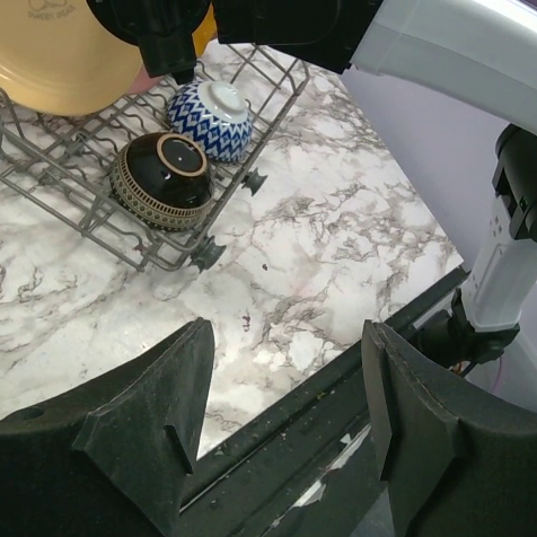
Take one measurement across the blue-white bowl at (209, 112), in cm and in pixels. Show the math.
Physical size ≈ 10.7 cm
Opposite edges: (178, 89), (250, 142)
Size in the image = sqrt((250 - 178)^2 + (142 - 89)^2) = 89 px
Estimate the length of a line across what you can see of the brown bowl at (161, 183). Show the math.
Physical size ≈ 9.6 cm
Opposite edges: (138, 216), (193, 143)
Size in the image = sqrt((193 - 138)^2 + (216 - 143)^2) = 91 px
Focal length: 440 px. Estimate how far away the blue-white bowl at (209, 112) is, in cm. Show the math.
Distance = focal length * physical size / size in the image = 440 * 10.7 / 89 = 52.9 cm
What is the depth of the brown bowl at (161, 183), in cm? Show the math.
Distance = focal length * physical size / size in the image = 440 * 9.6 / 91 = 46.4 cm
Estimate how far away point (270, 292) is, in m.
0.532
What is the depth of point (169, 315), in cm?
44.1
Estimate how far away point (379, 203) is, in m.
0.772
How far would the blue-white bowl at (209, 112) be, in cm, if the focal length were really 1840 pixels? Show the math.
Distance = focal length * physical size / size in the image = 1840 * 10.7 / 89 = 221.2 cm
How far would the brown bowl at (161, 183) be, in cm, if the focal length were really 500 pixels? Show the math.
Distance = focal length * physical size / size in the image = 500 * 9.6 / 91 = 52.7 cm
